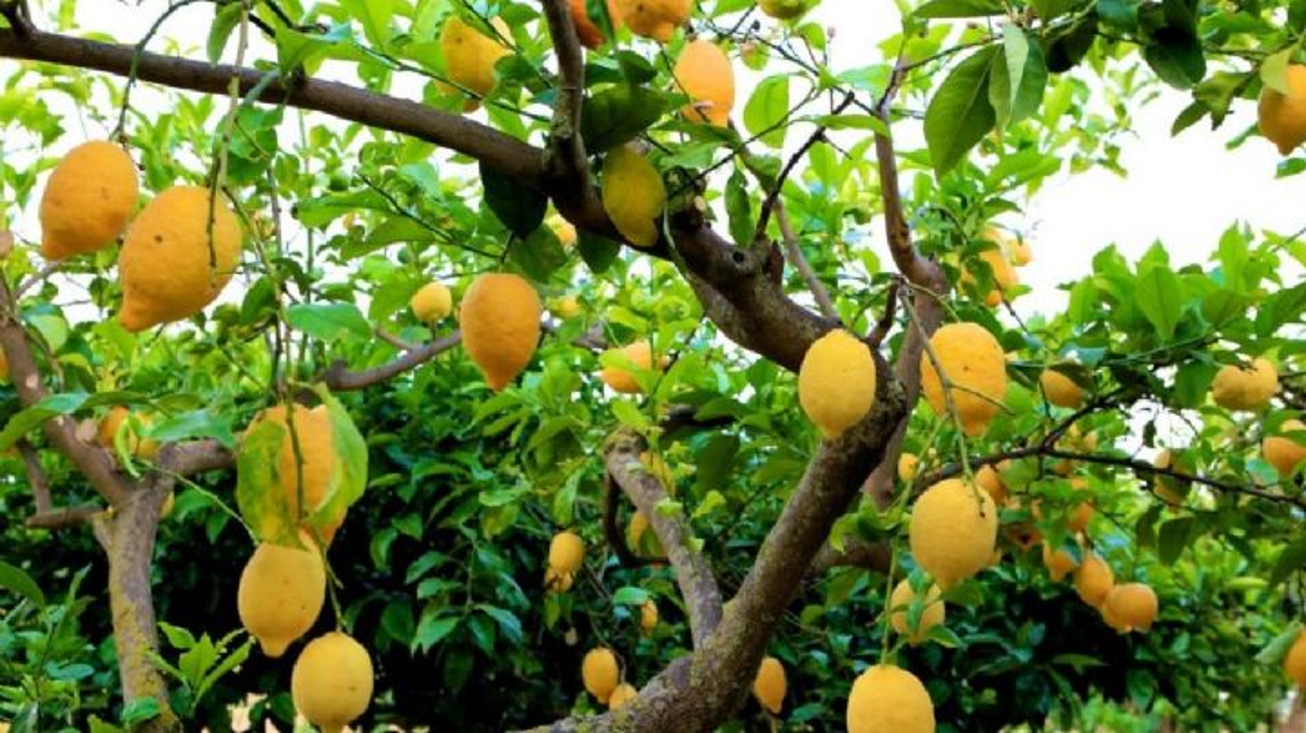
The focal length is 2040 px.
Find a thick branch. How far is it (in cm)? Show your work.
Position in the image: (668, 534)
Endpoints: (617, 434), (715, 626)
Apparent span = sqrt((715 - 617)**2 + (626 - 434)**2) = 216 px
Actual span ~ 23.0 cm
Distance = focal length * actual span / apparent span = 2040 * 23.0 / 216 = 217.2 cm
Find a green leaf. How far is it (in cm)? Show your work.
Position in the image: (960, 111)
Endpoints: (936, 175), (985, 48)
Apparent span = sqrt((985 - 936)**2 + (175 - 48)**2) = 136 px
Actual span ~ 9.7 cm
Distance = focal length * actual span / apparent span = 2040 * 9.7 / 136 = 145.5 cm
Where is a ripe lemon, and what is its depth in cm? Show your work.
Position in the image: (176, 256)
Endpoints: (131, 329), (218, 195)
Apparent span = sqrt((218 - 131)**2 + (329 - 195)**2) = 160 px
Actual span ~ 9.5 cm
Distance = focal length * actual span / apparent span = 2040 * 9.5 / 160 = 121.1 cm
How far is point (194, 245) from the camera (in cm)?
121.2
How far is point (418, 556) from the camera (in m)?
2.814
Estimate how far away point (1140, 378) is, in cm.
195.1
